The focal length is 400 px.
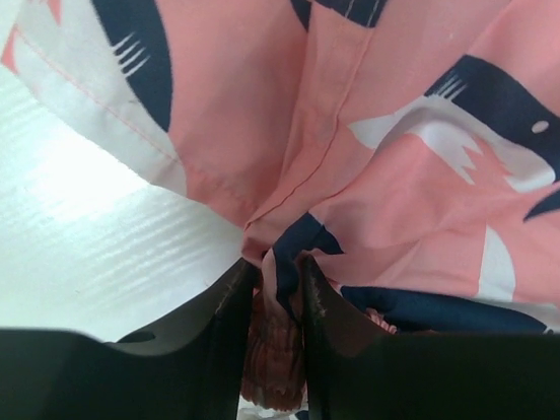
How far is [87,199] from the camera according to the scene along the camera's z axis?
0.484 feet

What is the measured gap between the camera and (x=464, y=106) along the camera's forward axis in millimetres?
135

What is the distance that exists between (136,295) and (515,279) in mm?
157

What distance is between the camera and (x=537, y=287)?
163 millimetres

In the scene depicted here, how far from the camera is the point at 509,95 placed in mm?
135

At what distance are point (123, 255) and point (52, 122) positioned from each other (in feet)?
0.18

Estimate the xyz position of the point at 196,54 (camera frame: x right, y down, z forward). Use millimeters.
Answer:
(-27, -51, 131)

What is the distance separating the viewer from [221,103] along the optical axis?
13.7 cm

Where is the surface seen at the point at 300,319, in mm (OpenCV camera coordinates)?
(7, 36, 132)

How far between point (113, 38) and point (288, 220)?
0.08 metres

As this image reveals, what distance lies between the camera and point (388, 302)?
0.16m

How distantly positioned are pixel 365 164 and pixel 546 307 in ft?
0.36

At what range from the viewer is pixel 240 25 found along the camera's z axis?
0.13m

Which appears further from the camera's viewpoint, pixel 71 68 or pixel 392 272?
pixel 392 272

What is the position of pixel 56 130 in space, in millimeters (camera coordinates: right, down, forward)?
(-77, -27, 139)

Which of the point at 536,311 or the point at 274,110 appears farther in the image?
the point at 536,311

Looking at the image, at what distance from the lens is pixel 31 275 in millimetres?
156

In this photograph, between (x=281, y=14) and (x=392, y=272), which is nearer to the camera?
(x=281, y=14)

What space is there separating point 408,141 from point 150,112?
0.290 feet

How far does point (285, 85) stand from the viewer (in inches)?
5.32

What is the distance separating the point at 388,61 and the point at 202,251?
0.317 feet
